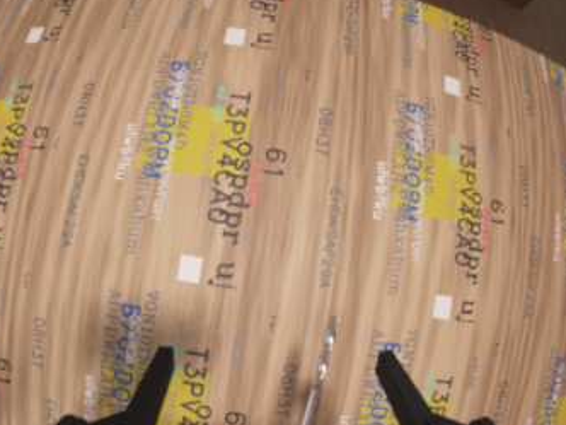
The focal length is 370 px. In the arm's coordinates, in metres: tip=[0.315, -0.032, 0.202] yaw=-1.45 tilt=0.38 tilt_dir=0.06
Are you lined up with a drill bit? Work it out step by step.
Drill bit: pixel (316, 386)
Where the gripper would land: (259, 319)
Offset right in the picture ≈ 0.046 m
Offset up in the picture ≈ -0.051 m
Picture right, in the arm's axes = (cos(yaw), sin(yaw)) = (cos(-1.45), sin(-1.45)) = (0.121, -0.993)
Picture up, in the arm's axes = (-sin(yaw), cos(yaw)) = (0.993, 0.121)
Move = offset right · picture right + offset up · picture up = 0.046 · (0.121, -0.993) + (-0.051) · (0.993, 0.121) = (-0.045, -0.052) m
Goal = tip + move = (0.315, -0.032) + (-0.045, -0.052) = (0.270, -0.084) m
Length of the move = √((-0.045)² + (-0.052)²) = 0.069 m
Lined up (within 0.02 m)? 0.069 ≥ 0.02, so no
